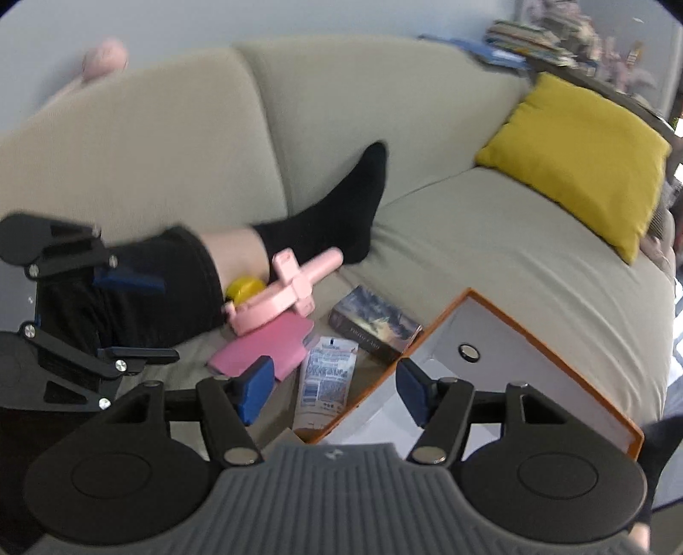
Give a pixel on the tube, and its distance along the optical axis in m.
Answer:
(325, 380), 0.274 m

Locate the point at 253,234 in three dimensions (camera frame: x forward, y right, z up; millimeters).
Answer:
(351, -97, 57)

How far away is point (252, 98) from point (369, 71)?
0.21m

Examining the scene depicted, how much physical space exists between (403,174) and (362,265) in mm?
224

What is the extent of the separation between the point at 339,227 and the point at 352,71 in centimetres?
25.1

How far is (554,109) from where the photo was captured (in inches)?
22.66

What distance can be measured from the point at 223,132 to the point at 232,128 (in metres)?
0.01

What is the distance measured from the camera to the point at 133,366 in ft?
0.48

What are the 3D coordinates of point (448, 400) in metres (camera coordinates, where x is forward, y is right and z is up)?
(0.081, 0.031, -0.033)

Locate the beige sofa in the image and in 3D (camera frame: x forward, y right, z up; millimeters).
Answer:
(491, 239), at (451, 240, 70)

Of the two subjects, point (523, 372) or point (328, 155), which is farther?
point (328, 155)

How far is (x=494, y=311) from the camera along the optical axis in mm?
215

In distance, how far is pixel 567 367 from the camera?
0.18 metres

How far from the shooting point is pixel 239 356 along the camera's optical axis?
0.892ft

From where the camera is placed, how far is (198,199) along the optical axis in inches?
13.11

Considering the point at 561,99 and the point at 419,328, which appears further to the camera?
the point at 561,99

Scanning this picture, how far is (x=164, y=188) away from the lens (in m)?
0.30

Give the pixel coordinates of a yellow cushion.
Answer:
(585, 162)

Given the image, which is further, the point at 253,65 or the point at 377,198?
the point at 377,198

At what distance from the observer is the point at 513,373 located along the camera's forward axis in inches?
9.20
